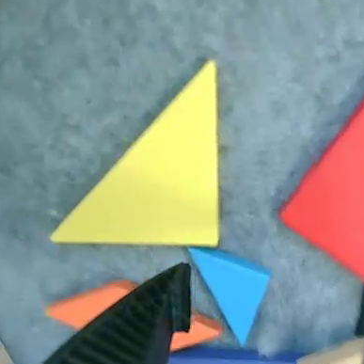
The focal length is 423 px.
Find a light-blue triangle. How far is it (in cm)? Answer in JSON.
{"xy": [232, 290], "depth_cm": 17.1}
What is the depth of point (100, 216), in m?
0.167
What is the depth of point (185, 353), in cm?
18.3
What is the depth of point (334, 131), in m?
0.161
